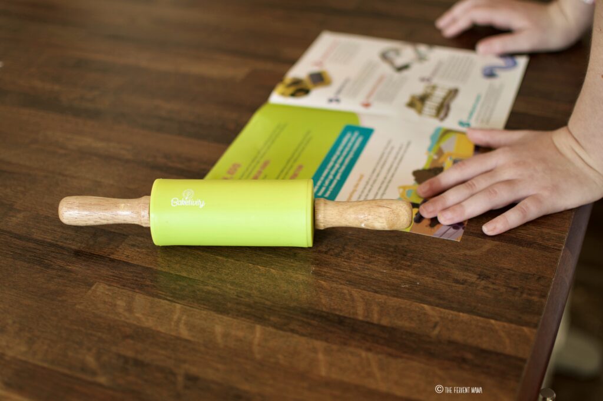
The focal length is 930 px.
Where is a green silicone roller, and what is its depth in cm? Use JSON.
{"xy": [234, 211], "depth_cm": 56.7}
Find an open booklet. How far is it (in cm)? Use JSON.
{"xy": [374, 121], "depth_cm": 70.0}
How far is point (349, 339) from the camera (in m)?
0.537
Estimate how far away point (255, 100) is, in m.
0.730
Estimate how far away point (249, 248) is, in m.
0.591
